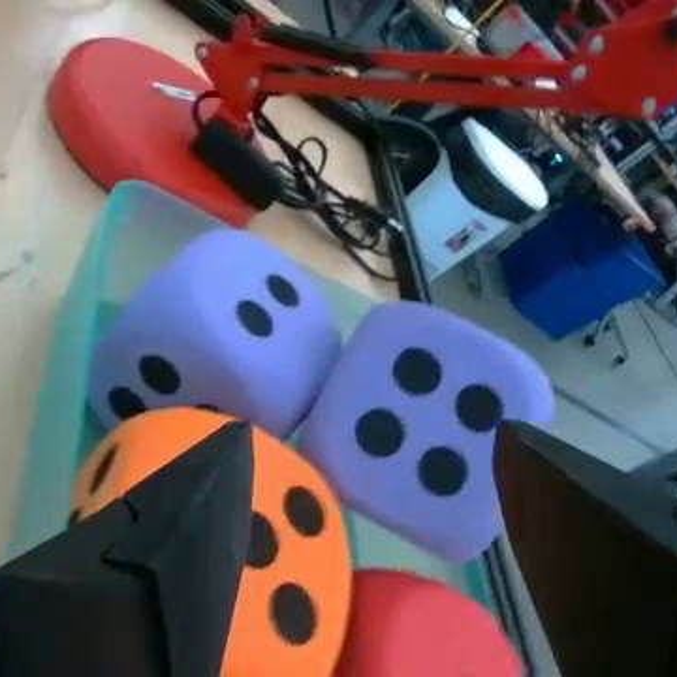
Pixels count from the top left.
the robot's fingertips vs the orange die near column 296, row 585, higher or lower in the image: higher
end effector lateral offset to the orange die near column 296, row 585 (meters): left by 0.015
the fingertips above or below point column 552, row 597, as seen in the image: above
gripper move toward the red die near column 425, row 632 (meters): right by 0.024, down by 0.094 and forward by 0.048
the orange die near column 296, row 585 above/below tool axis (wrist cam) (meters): down by 0.067
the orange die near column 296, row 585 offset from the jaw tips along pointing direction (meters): 0.038
